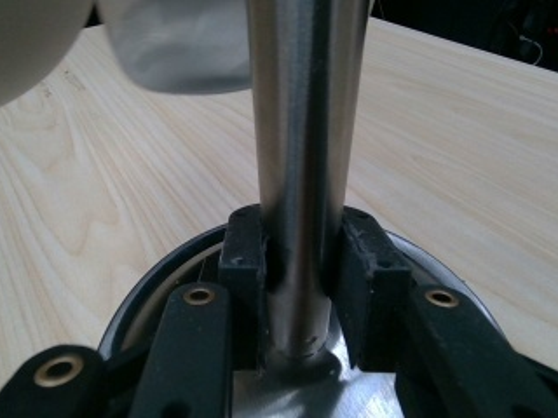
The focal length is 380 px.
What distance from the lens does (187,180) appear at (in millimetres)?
212

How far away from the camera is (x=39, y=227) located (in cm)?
18.6

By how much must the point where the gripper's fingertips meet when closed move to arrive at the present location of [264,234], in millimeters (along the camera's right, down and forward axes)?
(-7, -1, -30)

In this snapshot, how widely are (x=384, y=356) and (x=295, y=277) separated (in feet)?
0.076

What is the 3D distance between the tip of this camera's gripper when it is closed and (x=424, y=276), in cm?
6.5

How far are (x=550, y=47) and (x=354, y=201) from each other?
1.624 m

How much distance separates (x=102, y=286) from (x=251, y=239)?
4.36 inches

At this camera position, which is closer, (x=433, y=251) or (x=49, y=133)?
(x=433, y=251)

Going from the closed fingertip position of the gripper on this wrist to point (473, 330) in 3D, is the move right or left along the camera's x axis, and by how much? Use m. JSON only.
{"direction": "right", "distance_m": 0.027}

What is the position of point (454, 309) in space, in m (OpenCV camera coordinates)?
(0.030, 0.017, 0.066)

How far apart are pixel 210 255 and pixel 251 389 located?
7.2cm

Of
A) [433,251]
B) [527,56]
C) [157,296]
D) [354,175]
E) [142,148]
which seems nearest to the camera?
[157,296]

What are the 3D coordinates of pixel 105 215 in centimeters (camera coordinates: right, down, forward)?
(-9.0, 0.3, 19.2)

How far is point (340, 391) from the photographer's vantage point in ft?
0.320

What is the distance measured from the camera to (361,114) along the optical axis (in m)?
0.264

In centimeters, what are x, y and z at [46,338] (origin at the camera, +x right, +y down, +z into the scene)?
(-9.0, 5.0, 14.2)

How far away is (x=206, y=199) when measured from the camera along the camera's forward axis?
20.0 centimetres

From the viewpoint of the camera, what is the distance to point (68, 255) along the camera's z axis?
6.79 inches

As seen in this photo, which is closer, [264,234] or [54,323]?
[264,234]

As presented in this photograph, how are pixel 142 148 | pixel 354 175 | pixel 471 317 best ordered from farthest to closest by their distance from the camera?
pixel 142 148 → pixel 354 175 → pixel 471 317

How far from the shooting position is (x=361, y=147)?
235 mm

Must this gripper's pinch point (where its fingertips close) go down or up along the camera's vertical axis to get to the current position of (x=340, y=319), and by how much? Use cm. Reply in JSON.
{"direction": "down", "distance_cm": 1.8}

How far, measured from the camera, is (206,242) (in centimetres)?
17.1

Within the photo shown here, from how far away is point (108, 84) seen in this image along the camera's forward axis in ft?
1.002

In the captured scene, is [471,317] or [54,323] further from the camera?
[54,323]

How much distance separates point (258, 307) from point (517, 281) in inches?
5.34

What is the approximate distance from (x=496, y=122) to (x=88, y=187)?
0.257m
